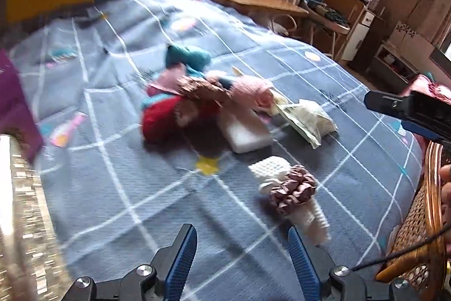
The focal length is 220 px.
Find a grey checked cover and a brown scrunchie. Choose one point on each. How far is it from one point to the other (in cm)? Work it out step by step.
Grey checked cover: at (120, 197), depth: about 20.6 cm
Brown scrunchie: at (294, 191), depth: about 21.5 cm
Difference in the image plane: about 18.5 cm
Depth difference = 21.5 - 20.6 = 0.9 cm
Total distance = sqrt(difference in the image plane^2 + depth difference^2) = sqrt(18.5^2 + 0.9^2) = 18.5 cm
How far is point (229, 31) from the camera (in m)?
0.470
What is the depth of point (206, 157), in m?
0.264
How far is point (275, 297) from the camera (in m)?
0.183
